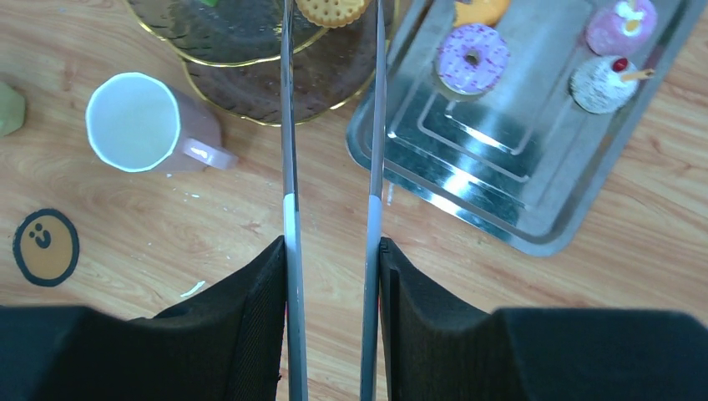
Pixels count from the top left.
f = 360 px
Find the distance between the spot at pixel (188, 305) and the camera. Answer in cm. 7.9cm, roughly.
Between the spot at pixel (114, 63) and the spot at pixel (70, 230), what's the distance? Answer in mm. It comes to 203mm.
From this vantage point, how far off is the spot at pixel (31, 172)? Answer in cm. 42.5cm, roughly.
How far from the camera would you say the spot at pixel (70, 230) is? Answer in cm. Estimated at 42.0cm.
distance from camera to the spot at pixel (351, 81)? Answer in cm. Maybe 37.5cm.
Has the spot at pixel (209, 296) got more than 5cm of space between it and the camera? yes
